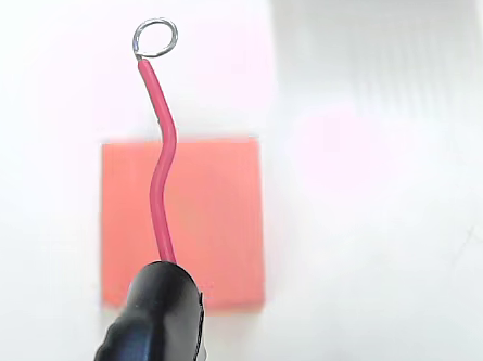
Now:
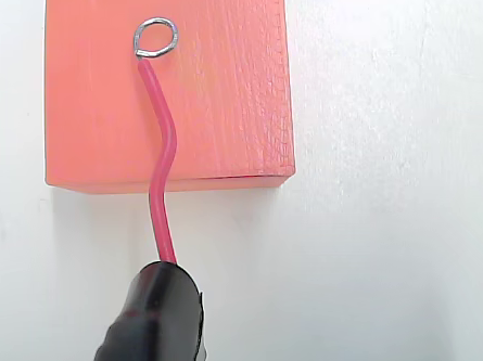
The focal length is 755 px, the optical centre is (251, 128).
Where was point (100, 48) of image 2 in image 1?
[137, 211]
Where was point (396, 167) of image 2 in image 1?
[344, 298]
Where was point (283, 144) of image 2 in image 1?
[257, 278]
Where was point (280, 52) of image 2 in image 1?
[257, 218]
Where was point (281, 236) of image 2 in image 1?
[259, 345]
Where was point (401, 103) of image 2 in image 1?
[349, 252]
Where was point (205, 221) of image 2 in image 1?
[205, 333]
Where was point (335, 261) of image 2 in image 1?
out of view
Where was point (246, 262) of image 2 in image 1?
out of view
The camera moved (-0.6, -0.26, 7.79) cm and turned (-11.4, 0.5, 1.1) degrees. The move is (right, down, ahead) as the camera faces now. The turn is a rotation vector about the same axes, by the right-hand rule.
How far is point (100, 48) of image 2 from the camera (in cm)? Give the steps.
In image 1: (137, 211)
Lens distortion: small
Corrected for the turn = (137, 211) rotated by (11.4, -0.5, -1.1) degrees = (131, 63)
Parallax in x = 131 − 100 = 31 px
Pixels from centre = 131 − 251 = -120 px
Depth = (focal length × move right − pixels from centre × move ahead) / parallax = (755 × (-0.6) − (-120) × 7.79) / 31 = (-453 − (-934.8)) / 31 = 481.8 / 31 = 15.5 cm
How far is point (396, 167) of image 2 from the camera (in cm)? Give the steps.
In image 1: (344, 298)
Lens distortion: too large to triangulate
Depth by eye ≈ 19.8 cm
